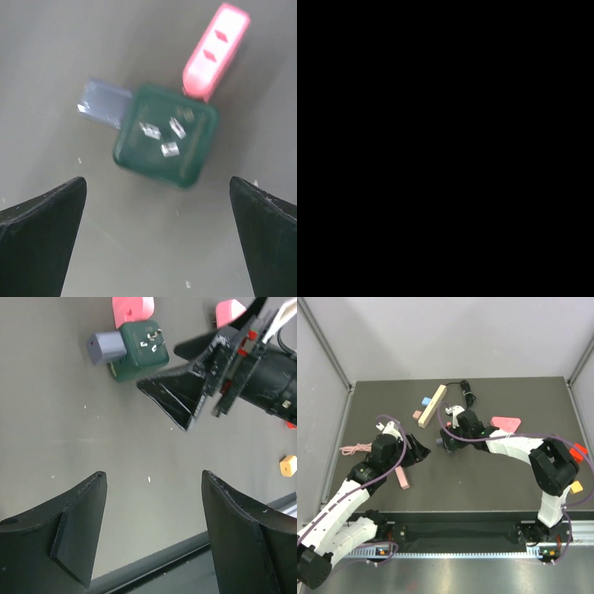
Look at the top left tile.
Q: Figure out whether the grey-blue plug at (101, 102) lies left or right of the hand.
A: left
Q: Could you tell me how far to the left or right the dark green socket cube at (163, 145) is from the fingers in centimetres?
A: right by 0.4
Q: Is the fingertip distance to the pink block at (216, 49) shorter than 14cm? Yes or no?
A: yes
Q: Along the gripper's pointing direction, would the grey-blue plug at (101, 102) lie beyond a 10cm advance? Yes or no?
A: no
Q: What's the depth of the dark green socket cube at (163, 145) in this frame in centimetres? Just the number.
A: 14.7
